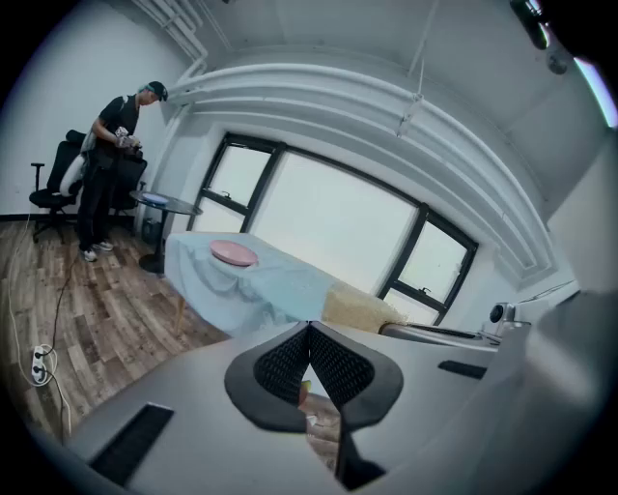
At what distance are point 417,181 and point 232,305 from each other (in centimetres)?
150.0

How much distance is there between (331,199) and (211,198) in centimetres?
154.3

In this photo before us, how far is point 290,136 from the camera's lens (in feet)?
3.99

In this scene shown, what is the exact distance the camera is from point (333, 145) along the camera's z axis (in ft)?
3.55

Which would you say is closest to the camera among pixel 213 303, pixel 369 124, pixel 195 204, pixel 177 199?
pixel 213 303

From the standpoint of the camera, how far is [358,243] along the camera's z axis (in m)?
1.42

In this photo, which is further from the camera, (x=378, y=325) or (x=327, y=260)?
(x=327, y=260)

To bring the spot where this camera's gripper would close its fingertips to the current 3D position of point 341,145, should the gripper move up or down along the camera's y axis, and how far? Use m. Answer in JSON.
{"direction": "up", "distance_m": 0.914}

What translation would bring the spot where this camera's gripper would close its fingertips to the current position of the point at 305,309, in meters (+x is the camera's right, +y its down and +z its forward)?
(-0.017, 0.177, 0.407)

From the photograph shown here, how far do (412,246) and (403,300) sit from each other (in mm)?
578

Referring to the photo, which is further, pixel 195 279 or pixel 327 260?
pixel 327 260

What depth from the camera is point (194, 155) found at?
134.4 centimetres

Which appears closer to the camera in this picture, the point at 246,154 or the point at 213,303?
the point at 213,303

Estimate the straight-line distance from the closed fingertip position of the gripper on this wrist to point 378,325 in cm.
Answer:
5.4

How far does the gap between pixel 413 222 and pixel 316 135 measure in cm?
123.7

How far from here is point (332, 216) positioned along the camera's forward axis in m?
1.45

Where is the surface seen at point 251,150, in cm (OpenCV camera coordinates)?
(-70.5, -121.6, 155.5)

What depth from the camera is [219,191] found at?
5.557ft

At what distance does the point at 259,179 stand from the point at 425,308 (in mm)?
2338

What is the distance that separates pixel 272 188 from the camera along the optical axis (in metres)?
1.56

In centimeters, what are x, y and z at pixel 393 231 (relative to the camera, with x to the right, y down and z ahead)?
(86.3, -16.5, 135.1)

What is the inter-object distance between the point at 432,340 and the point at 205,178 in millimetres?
2357

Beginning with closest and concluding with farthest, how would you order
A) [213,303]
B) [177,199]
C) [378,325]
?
[378,325] → [213,303] → [177,199]

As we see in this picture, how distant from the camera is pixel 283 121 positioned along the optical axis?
3.735 ft

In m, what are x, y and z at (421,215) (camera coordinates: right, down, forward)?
(1.119, -0.324, 1.214)

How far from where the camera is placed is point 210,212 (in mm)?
1725

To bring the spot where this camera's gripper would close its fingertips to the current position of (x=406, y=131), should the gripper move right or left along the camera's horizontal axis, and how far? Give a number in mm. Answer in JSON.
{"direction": "right", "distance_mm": 689}
